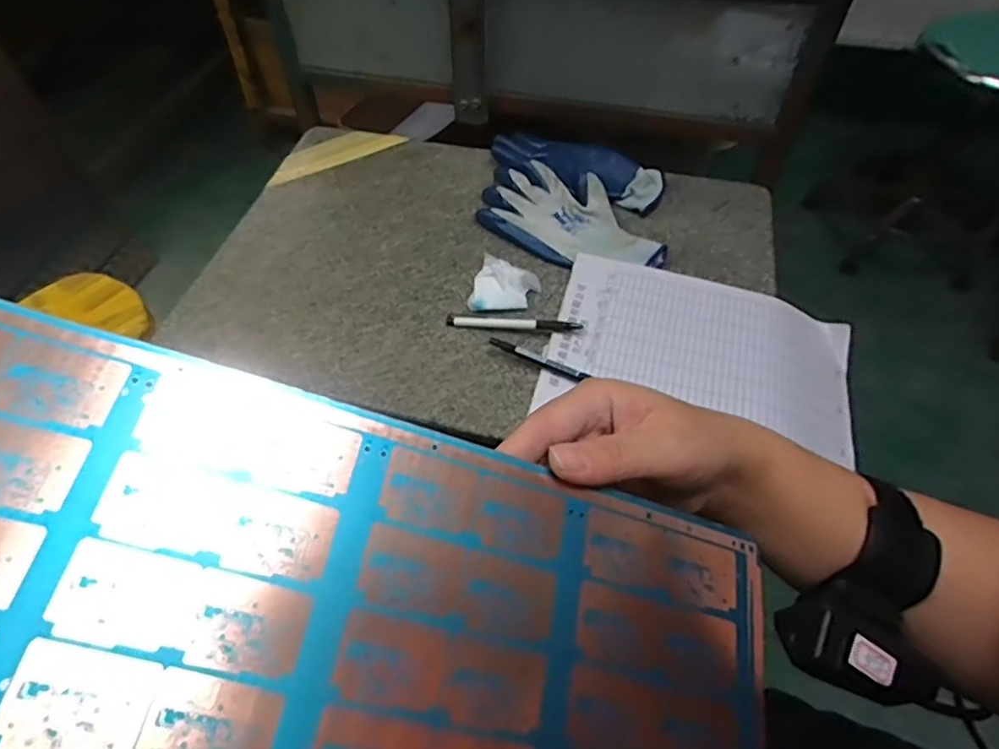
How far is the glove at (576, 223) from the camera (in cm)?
70.7
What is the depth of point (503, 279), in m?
0.630
